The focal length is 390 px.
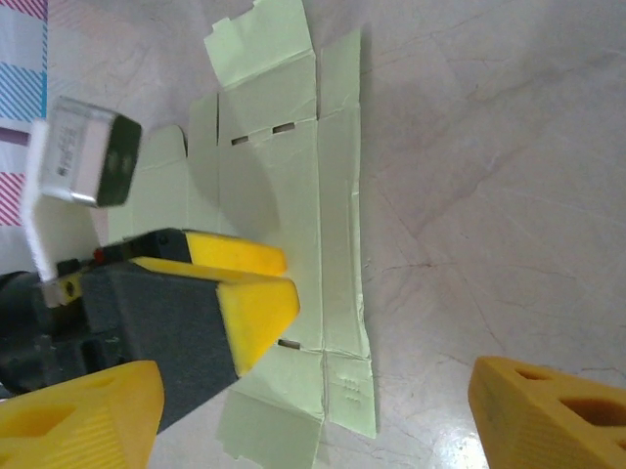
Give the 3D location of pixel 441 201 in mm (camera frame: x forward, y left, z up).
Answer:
(190, -66, 17)

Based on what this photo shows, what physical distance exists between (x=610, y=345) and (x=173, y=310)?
0.539 feet

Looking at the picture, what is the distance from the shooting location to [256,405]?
0.28m

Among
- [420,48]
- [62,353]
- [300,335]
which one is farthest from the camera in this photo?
[300,335]

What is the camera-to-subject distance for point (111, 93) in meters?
0.44

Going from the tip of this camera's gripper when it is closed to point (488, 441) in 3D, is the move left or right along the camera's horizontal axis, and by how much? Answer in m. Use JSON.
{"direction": "right", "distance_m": 0.039}

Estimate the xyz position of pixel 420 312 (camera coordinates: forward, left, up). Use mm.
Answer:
(198, -58, -39)

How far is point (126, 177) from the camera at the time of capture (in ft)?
0.63

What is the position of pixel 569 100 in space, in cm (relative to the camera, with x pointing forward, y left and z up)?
(15.6, -10.7, 5.6)

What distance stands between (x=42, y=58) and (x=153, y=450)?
66.0 centimetres

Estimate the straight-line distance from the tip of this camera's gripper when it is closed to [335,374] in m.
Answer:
0.15

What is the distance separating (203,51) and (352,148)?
0.18 meters

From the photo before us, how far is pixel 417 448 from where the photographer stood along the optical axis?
199mm

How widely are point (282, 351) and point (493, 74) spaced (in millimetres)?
204

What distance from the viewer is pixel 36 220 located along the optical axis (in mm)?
158

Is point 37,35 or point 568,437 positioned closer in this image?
point 568,437

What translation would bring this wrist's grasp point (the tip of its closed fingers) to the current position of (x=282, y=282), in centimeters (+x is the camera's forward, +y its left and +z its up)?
(5.7, 1.2, 1.7)

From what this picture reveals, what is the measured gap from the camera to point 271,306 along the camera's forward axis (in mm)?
143

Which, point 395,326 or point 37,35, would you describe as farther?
point 37,35

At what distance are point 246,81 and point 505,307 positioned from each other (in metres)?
0.23

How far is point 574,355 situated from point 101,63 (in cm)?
53.3

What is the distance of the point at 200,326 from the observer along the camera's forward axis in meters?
0.13

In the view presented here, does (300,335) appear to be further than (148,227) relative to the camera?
No

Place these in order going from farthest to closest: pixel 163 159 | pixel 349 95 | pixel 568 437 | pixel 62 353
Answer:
1. pixel 163 159
2. pixel 349 95
3. pixel 62 353
4. pixel 568 437

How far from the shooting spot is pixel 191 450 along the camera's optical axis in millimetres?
336

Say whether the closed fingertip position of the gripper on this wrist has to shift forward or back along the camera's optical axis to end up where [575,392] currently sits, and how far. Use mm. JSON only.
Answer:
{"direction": "back", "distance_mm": 22}

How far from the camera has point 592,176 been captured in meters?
0.15
